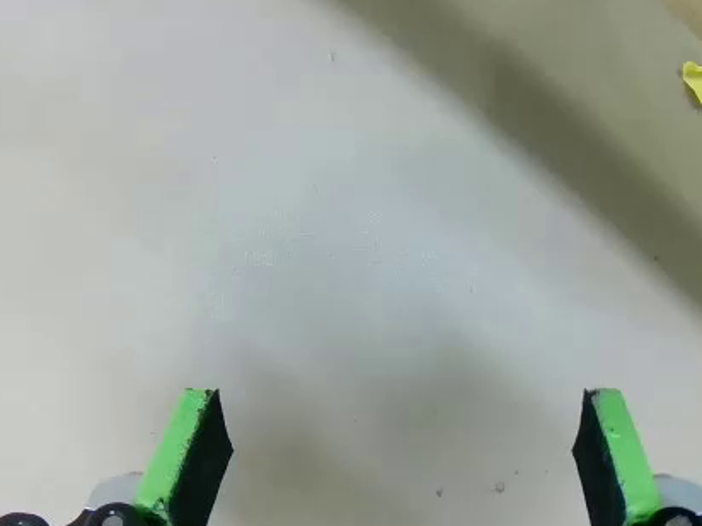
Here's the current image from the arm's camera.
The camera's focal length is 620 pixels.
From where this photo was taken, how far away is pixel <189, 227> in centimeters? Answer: about 24.3 cm
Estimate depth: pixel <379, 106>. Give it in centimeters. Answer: about 25.0 cm
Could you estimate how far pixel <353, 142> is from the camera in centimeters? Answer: about 24.8 cm
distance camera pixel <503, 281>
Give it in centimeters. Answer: about 25.0 cm
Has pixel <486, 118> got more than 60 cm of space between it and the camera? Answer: no
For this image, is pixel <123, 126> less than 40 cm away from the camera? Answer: yes
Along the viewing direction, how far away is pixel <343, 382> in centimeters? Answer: about 24.4 cm
